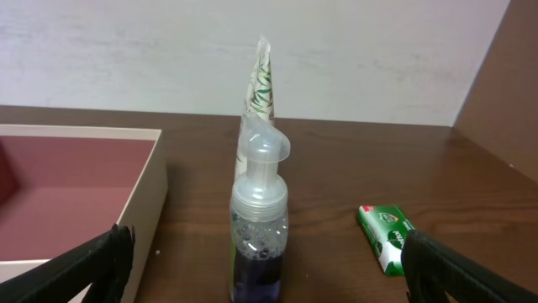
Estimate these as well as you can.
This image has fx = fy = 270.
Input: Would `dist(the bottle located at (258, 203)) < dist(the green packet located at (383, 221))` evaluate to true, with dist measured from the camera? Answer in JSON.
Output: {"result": "yes"}
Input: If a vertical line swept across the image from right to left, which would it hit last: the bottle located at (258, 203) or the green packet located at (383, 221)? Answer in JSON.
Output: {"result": "the bottle"}
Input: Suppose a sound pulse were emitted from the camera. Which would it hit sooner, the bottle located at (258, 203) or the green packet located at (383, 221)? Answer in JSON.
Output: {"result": "the bottle"}
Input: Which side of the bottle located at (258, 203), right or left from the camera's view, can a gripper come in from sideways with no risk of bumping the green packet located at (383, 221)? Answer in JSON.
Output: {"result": "left"}
